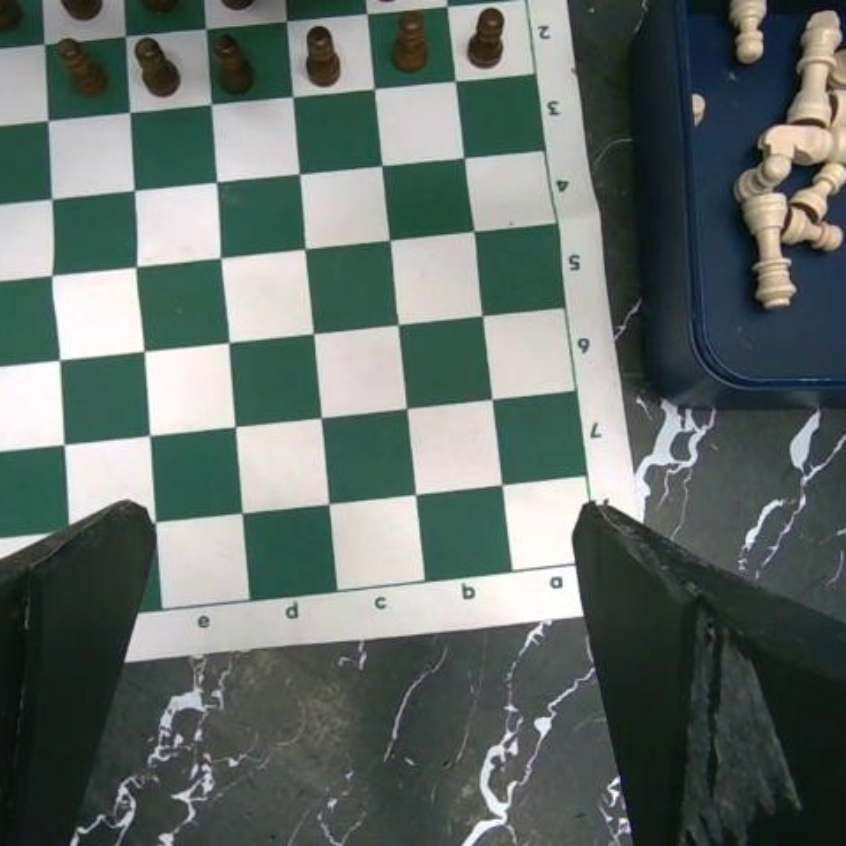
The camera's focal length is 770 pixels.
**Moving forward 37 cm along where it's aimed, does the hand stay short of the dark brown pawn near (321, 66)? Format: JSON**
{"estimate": false}

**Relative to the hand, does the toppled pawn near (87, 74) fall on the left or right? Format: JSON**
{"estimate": "left"}

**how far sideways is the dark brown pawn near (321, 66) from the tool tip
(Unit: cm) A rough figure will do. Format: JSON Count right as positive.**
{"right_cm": -2}

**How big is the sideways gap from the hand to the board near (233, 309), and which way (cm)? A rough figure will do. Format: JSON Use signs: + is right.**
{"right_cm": -6}

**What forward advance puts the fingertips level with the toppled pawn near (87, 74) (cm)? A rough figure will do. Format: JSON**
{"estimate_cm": 25}

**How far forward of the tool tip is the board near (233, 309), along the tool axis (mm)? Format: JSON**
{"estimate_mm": 173}

